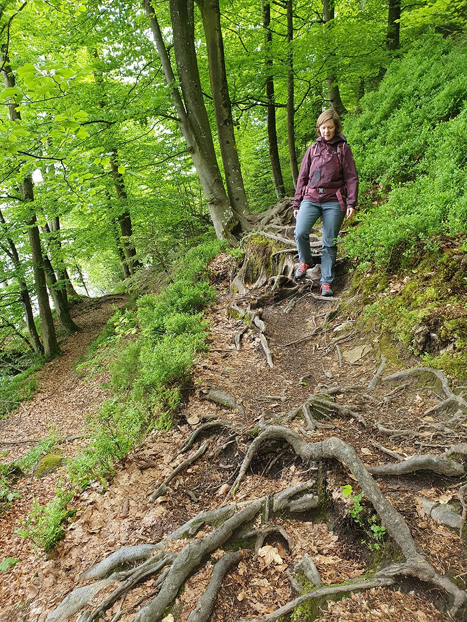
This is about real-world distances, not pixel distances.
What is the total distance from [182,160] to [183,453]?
10.7 m

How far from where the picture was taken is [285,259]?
7285 mm

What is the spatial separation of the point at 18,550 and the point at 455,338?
556 cm

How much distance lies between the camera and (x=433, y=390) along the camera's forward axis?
326 cm

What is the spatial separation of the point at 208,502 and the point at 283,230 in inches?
262

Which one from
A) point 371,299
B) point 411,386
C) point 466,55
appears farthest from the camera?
point 466,55

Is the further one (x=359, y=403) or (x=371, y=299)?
(x=371, y=299)

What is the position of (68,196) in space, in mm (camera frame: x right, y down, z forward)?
(-2066, -1435, 4152)

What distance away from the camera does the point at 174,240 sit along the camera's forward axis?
36.0 ft

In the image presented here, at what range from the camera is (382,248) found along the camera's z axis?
15.8 feet

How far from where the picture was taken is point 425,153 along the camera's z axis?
5.85m

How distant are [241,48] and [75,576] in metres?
13.6

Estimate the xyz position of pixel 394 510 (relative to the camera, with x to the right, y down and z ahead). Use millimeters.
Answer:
(1067, 1322, 2193)

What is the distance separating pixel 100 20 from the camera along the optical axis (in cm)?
778

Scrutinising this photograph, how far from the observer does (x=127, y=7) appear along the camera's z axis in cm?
797

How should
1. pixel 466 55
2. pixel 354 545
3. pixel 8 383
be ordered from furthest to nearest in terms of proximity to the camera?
pixel 8 383
pixel 466 55
pixel 354 545

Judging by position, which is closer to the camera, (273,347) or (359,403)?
(359,403)

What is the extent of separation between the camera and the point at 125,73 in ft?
30.1

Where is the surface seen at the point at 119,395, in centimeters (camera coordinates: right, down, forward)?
(-212, 158, 616)

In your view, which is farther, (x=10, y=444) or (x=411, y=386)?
(x=10, y=444)

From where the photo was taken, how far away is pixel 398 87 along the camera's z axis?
8.28 meters

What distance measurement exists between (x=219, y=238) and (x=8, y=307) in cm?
1100

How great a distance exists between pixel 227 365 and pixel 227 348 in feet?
1.99
